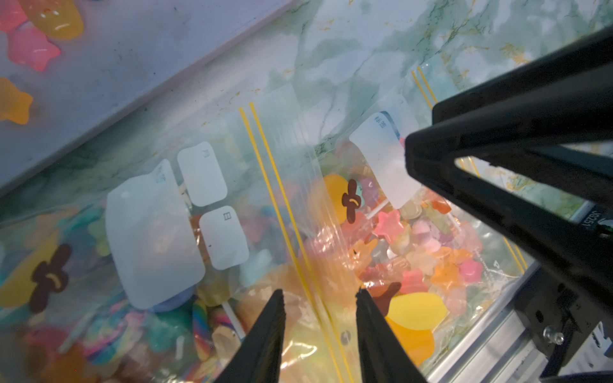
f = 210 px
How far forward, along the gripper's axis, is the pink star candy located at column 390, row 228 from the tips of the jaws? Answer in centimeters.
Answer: 5.5
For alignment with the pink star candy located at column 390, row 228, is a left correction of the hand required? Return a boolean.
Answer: false
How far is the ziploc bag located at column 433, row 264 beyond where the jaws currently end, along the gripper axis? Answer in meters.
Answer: 0.051
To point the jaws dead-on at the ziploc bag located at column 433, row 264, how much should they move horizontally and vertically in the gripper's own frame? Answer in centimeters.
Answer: right: 8.4, then down: 3.3
